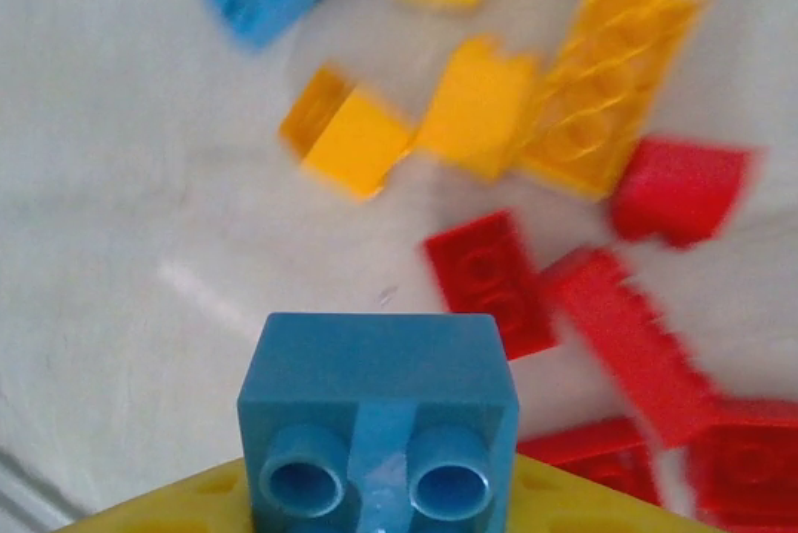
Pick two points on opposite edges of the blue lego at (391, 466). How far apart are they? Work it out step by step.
Actual span ≈ 3.2 cm
Edges: (246, 466), (510, 466)
Span in pixels = 510 - 246 = 264 px
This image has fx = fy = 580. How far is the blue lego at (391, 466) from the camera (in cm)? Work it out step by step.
Distance = focal length * actual span / span in pixels = 580 * 3.2 / 264 = 7.0 cm
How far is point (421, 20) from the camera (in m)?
0.205
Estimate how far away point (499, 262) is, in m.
0.191
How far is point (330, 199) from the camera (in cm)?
22.1
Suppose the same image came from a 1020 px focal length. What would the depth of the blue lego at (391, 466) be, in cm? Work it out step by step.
Distance = focal length * actual span / span in pixels = 1020 * 3.2 / 264 = 12.4 cm
